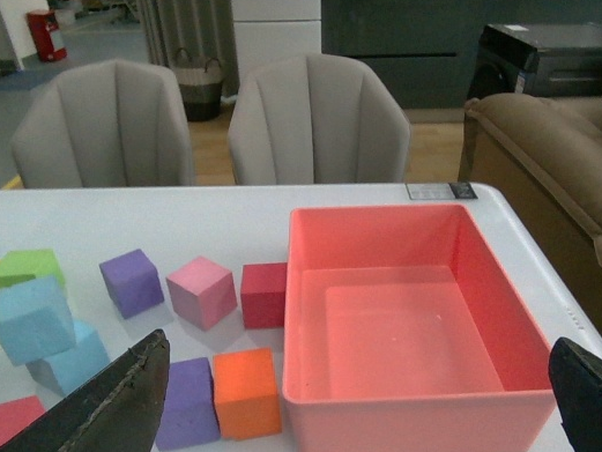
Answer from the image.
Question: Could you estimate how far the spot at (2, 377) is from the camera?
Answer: Roughly 51.9 cm.

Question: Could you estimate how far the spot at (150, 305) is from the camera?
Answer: Roughly 61.3 cm.

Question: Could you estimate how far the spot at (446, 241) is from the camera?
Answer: Roughly 64.1 cm.

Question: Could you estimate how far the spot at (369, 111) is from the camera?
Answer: Roughly 109.8 cm.

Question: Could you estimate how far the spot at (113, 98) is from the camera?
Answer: Roughly 119.3 cm.

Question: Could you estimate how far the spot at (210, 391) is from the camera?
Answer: Roughly 42.0 cm.

